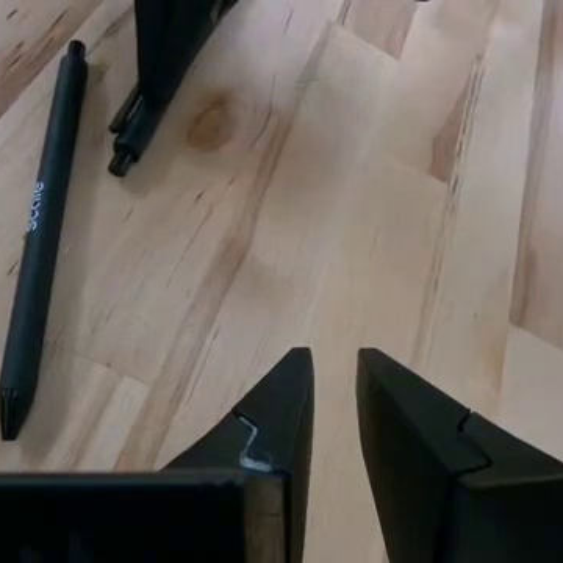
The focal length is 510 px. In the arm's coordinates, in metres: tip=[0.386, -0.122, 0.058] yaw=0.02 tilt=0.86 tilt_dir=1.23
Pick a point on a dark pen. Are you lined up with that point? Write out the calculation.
Dark pen: pixel (28, 321)
Spot straight below the gripper: (249, 428)
Offset right in the image ≈ -0.072 m
Offset up in the image ≈ 0.025 m
Image right, in the arm's axes = (cos(yaw), sin(yaw)) = (cos(0.02), sin(0.02)) = (1.000, 0.020)
Image up, in the arm's axes = (-sin(yaw), cos(yaw)) = (-0.020, 1.000)
Move = offset right * image right + offset up * image up = -0.072 * (1.000, 0.020) + 0.025 * (-0.020, 1.000) = (-0.072, 0.024) m
Target = tip + move = (0.386, -0.122) + (-0.072, 0.024) = (0.314, -0.098) m
Distance to move = sqrt((-0.072)^2 + 0.024^2) = 0.076 m
Lined up (within 0.02 m)? 0.076 >= 0.02, so no
